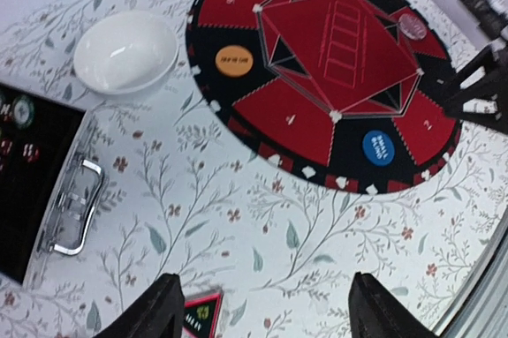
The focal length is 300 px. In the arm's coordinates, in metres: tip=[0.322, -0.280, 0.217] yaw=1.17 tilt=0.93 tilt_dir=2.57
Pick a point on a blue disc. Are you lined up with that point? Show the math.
Blue disc: pixel (377, 143)
Spot straight below the gripper: (221, 279)
Offset right in the picture ≈ 0.191 m
Offset up in the picture ≈ 0.165 m
Picture right, in the arm's axes = (cos(yaw), sin(yaw)) = (cos(1.17), sin(1.17)) = (0.390, 0.921)
Picture up, in the arm's axes = (-sin(yaw), cos(yaw)) = (-0.921, 0.390)
Move = offset right × picture right + offset up × picture up = 0.191 × (0.390, 0.921) + 0.165 × (-0.921, 0.390) = (-0.077, 0.240) m
New position = tip + move = (0.322, -0.280) + (-0.077, 0.240) = (0.245, -0.040) m
Length of the move = √((-0.077)² + 0.240²) = 0.252 m
Lined up (within 0.02 m)? 0.252 ≥ 0.02, so no
